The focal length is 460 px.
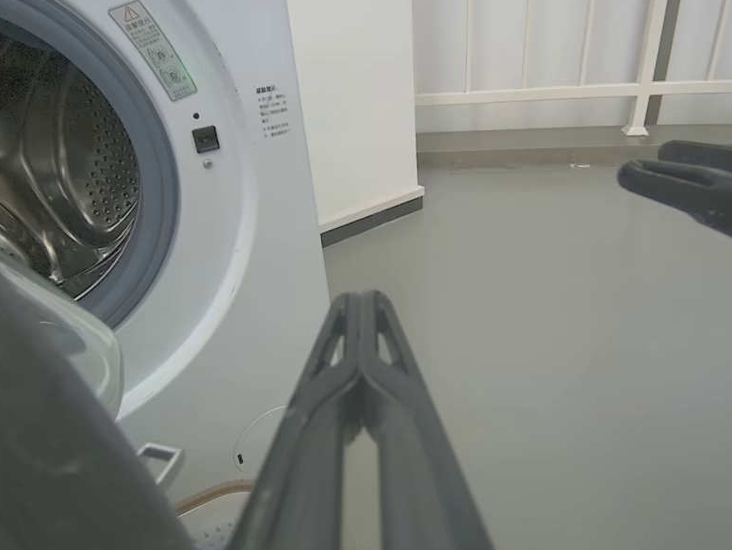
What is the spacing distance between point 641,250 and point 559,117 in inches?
35.56

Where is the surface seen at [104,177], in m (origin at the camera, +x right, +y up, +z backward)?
(-0.423, 0.157, -0.742)

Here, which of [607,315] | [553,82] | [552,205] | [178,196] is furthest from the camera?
[553,82]

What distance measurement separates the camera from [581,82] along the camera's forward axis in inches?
68.35

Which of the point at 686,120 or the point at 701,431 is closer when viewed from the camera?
the point at 701,431

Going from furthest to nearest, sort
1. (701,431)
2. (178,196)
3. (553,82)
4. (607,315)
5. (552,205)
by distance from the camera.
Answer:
(553,82) > (552,205) > (607,315) > (701,431) > (178,196)

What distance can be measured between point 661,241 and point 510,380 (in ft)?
2.191

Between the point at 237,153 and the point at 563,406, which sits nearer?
the point at 237,153

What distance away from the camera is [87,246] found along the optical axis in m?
0.764

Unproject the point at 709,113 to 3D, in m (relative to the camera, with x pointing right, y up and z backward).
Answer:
(1.324, 0.622, -1.729)

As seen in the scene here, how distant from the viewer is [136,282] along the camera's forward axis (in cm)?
44.6

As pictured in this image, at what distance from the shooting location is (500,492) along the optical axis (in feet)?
2.037

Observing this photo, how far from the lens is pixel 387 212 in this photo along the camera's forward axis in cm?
136.8

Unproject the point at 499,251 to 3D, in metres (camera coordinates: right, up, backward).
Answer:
(0.344, 0.061, -1.185)

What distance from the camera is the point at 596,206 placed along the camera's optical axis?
53.51 inches

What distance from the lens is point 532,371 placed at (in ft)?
2.669

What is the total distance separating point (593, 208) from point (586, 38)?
2.458 feet

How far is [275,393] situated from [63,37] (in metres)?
0.423

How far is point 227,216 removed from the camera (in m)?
0.473

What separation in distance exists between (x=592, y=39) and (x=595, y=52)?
50 millimetres

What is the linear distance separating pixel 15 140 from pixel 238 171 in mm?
434

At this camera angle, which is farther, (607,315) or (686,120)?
(686,120)

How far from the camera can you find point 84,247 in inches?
29.98
